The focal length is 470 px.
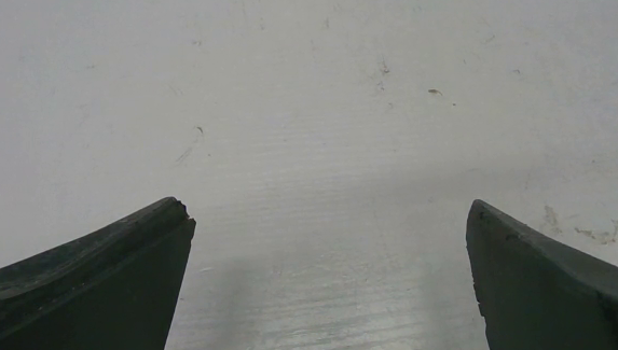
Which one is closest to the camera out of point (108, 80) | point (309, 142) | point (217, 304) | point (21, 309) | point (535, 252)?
point (21, 309)

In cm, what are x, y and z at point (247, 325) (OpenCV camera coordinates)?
(-2.3, 5.8, 18.5)

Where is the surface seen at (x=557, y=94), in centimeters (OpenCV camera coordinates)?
(12.4, -4.0, 22.2)

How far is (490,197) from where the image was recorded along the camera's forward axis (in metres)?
0.20

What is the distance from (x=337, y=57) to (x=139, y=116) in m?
0.10

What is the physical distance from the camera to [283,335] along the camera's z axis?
18.2 cm

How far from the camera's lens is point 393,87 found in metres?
0.23

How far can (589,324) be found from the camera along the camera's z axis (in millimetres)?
76

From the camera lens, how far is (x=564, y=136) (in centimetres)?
21.1

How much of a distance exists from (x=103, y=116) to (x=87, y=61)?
0.04m

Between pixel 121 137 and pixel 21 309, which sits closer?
pixel 21 309

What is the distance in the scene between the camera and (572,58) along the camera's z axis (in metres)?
0.23

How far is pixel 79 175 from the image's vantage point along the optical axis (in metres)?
0.22

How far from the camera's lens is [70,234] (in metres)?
0.21

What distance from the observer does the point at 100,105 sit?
0.776ft

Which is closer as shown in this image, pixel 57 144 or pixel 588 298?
pixel 588 298

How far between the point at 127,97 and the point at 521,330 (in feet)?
0.68

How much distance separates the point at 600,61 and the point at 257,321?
0.694 feet

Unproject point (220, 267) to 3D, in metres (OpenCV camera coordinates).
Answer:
(-0.036, 0.038, 0.196)

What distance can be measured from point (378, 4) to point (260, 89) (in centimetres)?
8.5

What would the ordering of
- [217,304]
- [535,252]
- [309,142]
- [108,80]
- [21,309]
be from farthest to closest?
[108,80] > [309,142] > [217,304] > [535,252] > [21,309]

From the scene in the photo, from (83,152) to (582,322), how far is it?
21.5 cm

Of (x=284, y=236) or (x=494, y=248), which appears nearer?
(x=494, y=248)
